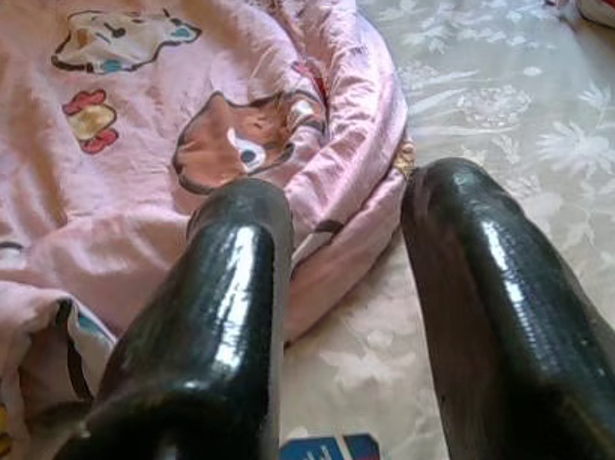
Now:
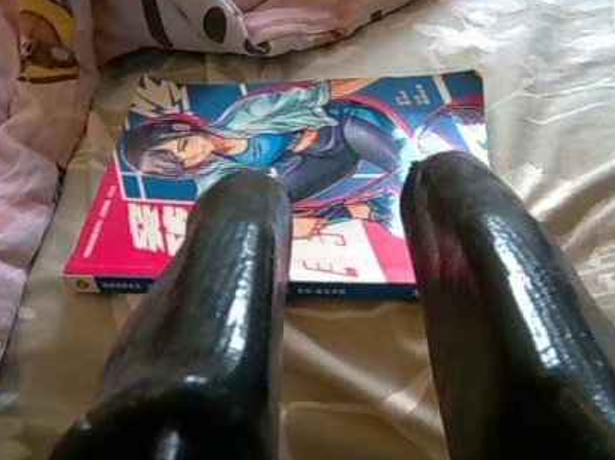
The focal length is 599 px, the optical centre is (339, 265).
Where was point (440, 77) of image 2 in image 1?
[341, 438]
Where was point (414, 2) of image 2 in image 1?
[319, 323]
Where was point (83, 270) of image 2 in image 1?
out of view
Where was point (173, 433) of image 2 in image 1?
on the gripper
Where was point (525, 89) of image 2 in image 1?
[418, 429]
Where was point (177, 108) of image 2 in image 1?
out of view
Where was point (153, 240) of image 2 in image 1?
out of view
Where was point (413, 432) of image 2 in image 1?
out of view
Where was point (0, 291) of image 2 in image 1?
out of view
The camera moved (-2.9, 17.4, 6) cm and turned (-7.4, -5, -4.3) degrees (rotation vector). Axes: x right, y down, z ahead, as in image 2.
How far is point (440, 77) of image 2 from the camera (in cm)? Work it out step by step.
In image 1: (341, 438)
Lens distortion: small
Without the rotation = (341, 438) rotated by (7.4, 5, 4.3) degrees = (383, 359)
Parallax in y = 359 - 77 = 282 px
Pixels from centre = 359 - 265 = 94 px
Depth = (focal length * move down - pixels from centre * move ahead) / parallax = (599 * 17.4 - 94 * 6) / 282 = (10422.6 - 564) / 282 = 9858.6 / 282 = 35.0 cm
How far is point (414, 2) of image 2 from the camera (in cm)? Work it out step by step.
In image 1: (319, 323)
Lens distortion: small
Without the rotation = (319, 323) rotated by (7.4, 5, 4.3) degrees = (370, 246)
Parallax in y = 246 - 2 = 244 px
Pixels from centre = 246 - 265 = -19 px
Depth = (focal length * move down - pixels from centre * move ahead) / parallax = (599 * 17.4 - (-19) * 6) / 244 = (10422.6 - (-114)) / 244 = 10536.6 / 244 = 43.2 cm
